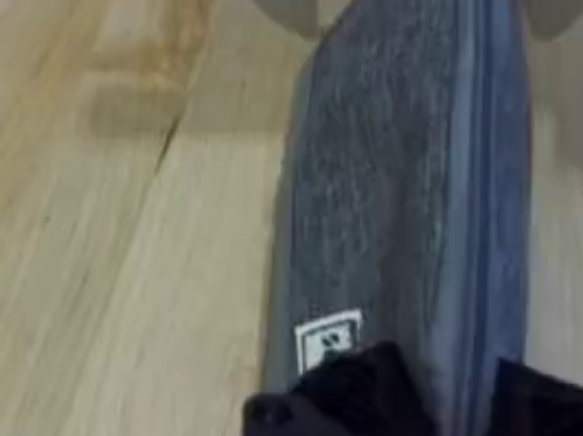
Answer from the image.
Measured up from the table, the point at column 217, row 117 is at 0.000 meters.
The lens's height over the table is 0.240 meters.
